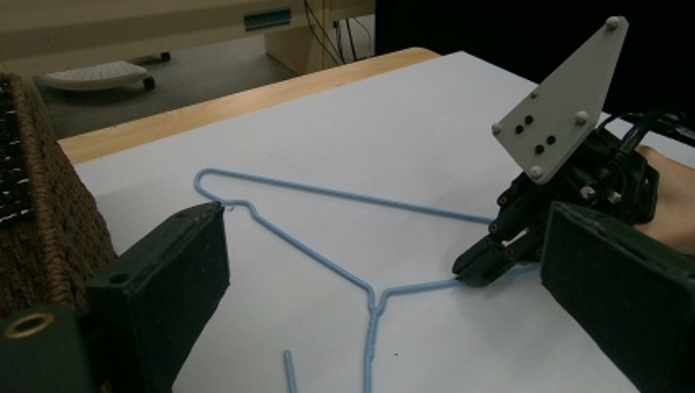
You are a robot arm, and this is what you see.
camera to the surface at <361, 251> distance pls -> 301 mm
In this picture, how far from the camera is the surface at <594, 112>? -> 183 mm
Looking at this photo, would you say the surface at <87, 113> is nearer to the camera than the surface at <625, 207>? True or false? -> false
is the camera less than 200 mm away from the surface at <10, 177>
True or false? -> false
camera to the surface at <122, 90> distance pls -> 1638 mm
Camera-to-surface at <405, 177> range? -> 376 mm
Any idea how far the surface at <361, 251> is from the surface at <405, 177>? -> 111 mm
